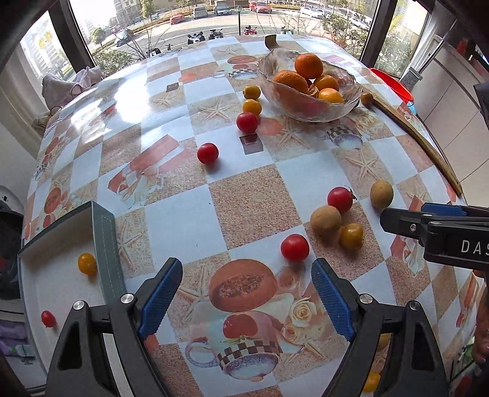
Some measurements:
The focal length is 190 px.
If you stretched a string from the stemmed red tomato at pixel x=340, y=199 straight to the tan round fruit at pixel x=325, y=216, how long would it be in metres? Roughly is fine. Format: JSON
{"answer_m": 0.02}
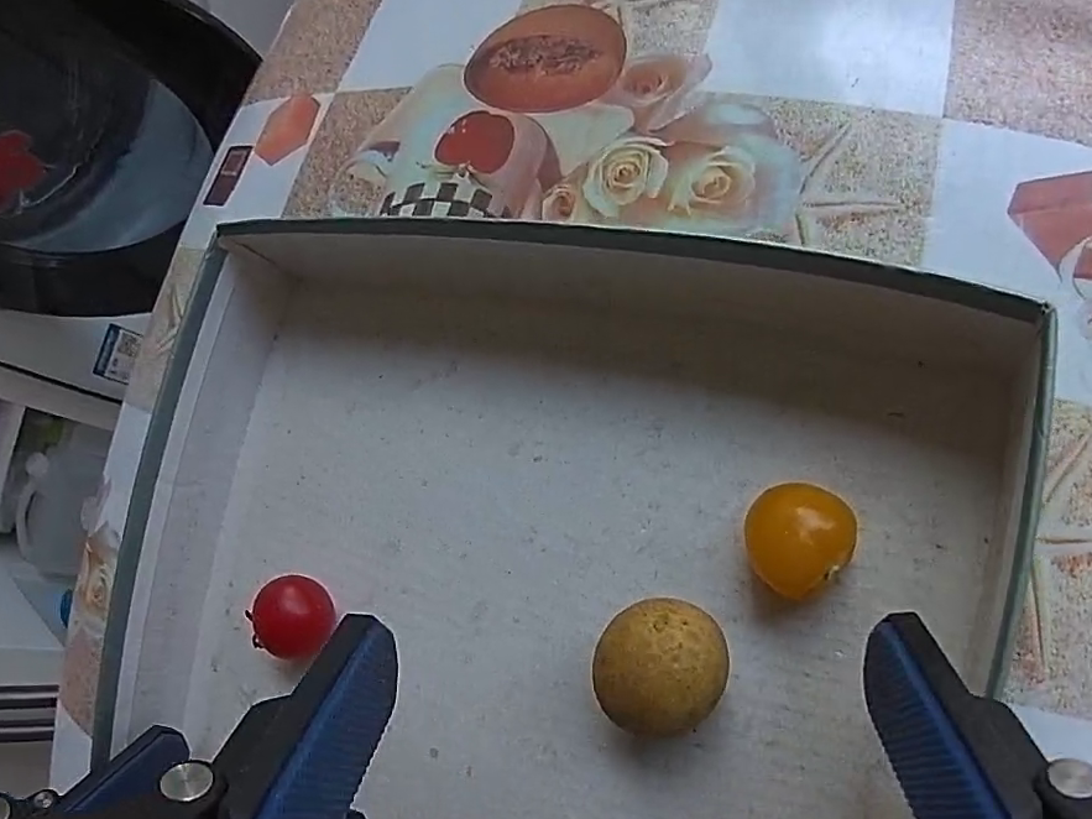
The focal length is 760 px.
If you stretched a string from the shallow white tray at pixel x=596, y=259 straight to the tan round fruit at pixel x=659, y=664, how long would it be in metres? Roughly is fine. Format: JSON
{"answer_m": 0.08}
